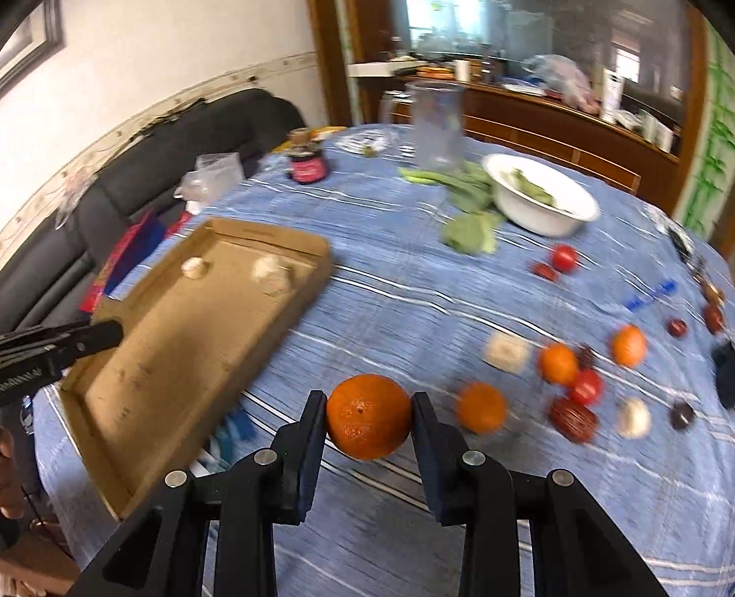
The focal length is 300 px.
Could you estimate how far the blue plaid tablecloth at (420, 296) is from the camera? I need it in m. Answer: Around 0.271 meters.
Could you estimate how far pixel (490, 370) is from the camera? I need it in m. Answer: Around 0.214 meters.
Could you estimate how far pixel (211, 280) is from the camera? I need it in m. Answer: Around 0.321 meters.
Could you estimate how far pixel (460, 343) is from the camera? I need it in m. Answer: Around 0.232 meters.
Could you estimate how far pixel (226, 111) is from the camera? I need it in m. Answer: Around 0.988 meters.
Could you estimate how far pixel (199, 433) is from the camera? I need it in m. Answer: Around 0.181 meters.
